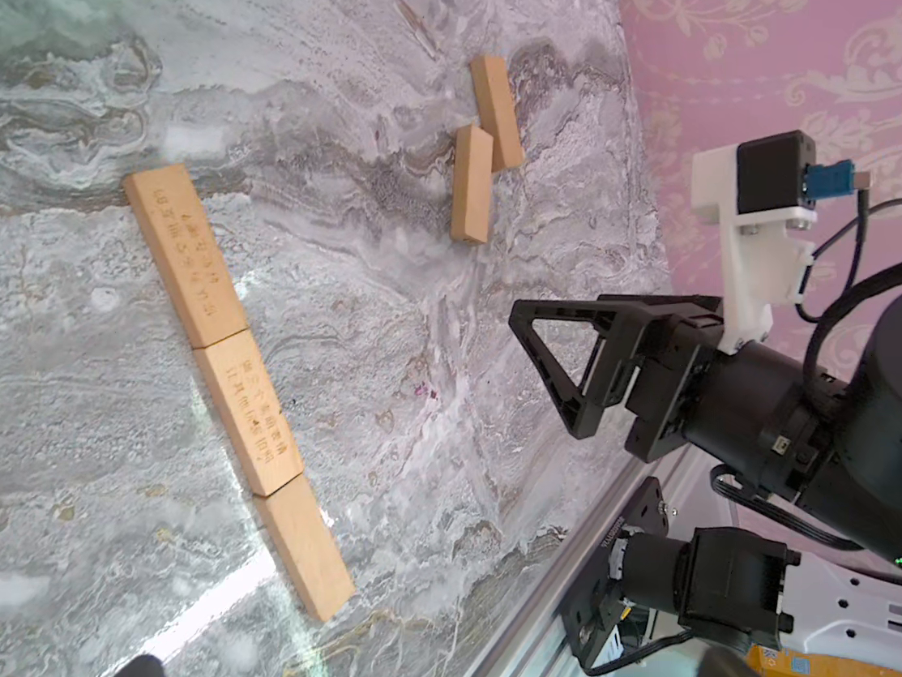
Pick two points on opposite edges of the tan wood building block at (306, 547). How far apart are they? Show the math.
Physical size ≈ 7.3 cm
Opposite edges: (280, 489), (336, 611)
Size in pixels = √((336 − 280)² + (611 − 489)²) = 134 px
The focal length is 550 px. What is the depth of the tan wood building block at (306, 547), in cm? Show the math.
Depth = focal length × physical size / size in pixels = 550 × 7.3 / 134 = 30.0 cm
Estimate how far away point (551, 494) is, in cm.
46.9
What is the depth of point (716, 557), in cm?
45.1
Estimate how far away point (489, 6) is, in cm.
42.0
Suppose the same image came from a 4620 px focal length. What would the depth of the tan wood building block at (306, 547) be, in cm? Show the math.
Depth = focal length × physical size / size in pixels = 4620 × 7.3 / 134 = 251.7 cm
